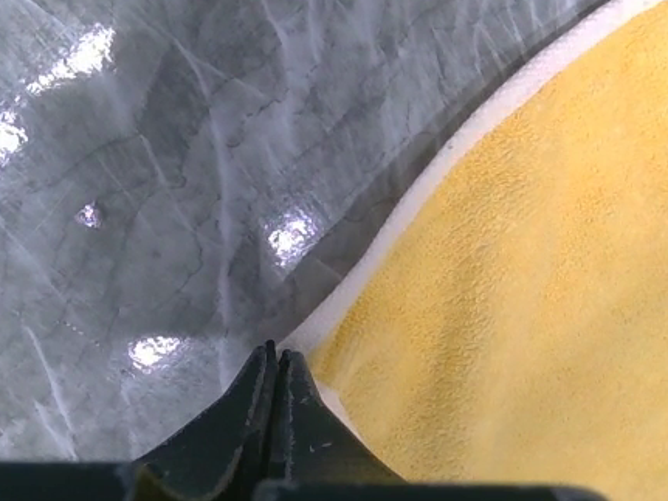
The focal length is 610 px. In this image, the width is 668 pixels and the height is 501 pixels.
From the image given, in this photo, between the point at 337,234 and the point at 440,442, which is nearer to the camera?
the point at 337,234

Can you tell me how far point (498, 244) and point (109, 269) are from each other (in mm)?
98

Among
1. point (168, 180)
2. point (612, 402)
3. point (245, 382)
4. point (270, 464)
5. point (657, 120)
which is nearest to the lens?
point (270, 464)

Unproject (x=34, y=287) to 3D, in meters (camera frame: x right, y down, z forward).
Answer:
(-0.072, 0.009, 0.141)

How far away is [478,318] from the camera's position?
16.6 centimetres

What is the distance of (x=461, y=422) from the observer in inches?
6.93

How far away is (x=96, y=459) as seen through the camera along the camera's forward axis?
16.7 cm

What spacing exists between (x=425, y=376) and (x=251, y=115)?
8.4cm

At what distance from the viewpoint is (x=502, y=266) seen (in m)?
0.16

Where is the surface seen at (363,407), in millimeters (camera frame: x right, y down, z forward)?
(8, 44, 167)

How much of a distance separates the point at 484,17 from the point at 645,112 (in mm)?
50

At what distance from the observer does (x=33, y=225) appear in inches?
5.37

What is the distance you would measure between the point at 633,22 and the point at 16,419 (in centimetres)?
18.3

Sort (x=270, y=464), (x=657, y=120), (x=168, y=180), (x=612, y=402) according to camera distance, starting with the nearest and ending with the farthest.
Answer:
1. (x=270, y=464)
2. (x=168, y=180)
3. (x=657, y=120)
4. (x=612, y=402)

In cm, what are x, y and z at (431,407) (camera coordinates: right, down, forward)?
(2.8, 4.5, 17.1)

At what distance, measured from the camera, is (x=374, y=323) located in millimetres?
161

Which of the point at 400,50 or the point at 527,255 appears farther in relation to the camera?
the point at 527,255

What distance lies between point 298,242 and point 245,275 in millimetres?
16

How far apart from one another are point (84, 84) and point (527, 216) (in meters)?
0.11

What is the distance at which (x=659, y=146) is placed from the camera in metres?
0.16

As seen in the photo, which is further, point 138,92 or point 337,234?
point 337,234

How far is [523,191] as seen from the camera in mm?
158

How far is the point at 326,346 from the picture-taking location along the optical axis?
6.28 inches
